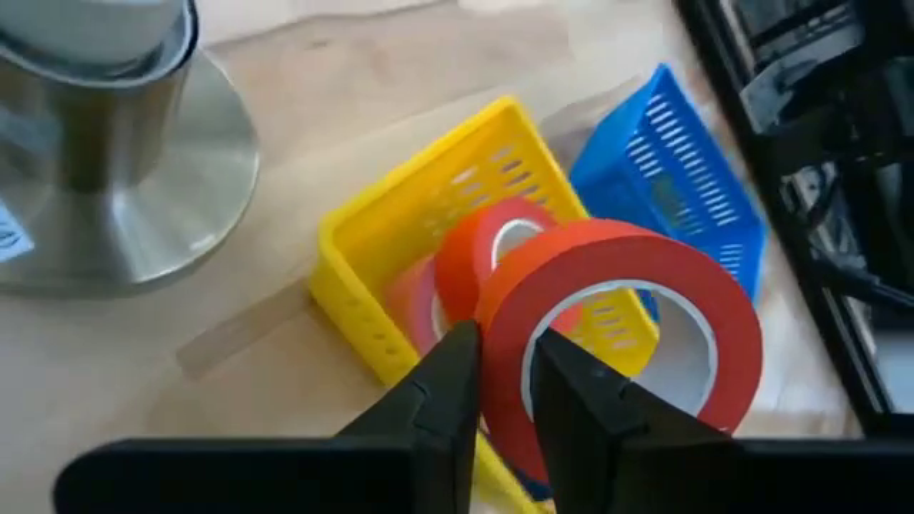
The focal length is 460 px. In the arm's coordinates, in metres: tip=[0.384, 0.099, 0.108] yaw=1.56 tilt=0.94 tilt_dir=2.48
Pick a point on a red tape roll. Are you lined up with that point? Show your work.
Red tape roll: pixel (589, 257)
Going straight down, the gripper lands at: (329, 377)
Offset right in the image ~ -0.001 m
Offset up in the image ~ 0.013 m
Image right, in the arm's axes = (cos(yaw), sin(yaw)) = (cos(1.56), sin(1.56)) = (0.011, 1.000)
Image up, in the arm's axes = (-sin(yaw), cos(yaw)) = (-1.000, 0.011)
Move = offset right * image right + offset up * image up = -0.001 * (0.011, 1.000) + 0.013 * (-1.000, 0.011) = (-0.013, -0.001) m
New position = tip + move = (0.384, 0.099) + (-0.013, -0.001) = (0.371, 0.098) m
Distance to move = sqrt((-0.013)**2 + (-0.001)**2) = 0.013 m
Lined up (within 0.02 m)? 0.013 < 0.02, so yes
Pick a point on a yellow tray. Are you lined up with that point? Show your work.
Yellow tray: pixel (487, 163)
Going straight down, the gripper lands at: (329, 377)
Offset right in the image ~ 0.049 m
Offset up in the image ~ 0.096 m
Image right, in the arm's axes = (cos(yaw), sin(yaw)) = (cos(1.56), sin(1.56)) = (0.011, 1.000)
Image up, in the arm's axes = (-sin(yaw), cos(yaw)) = (-1.000, 0.011)
Move = offset right * image right + offset up * image up = 0.049 * (0.011, 1.000) + 0.096 * (-1.000, 0.011) = (-0.095, 0.050) m
New position = tip + move = (0.384, 0.099) + (-0.095, 0.050) = (0.289, 0.149) m
Distance to move = sqrt((-0.095)**2 + 0.050**2) = 0.107 m
Lined up (within 0.02 m)? 0.107 >= 0.02, so no
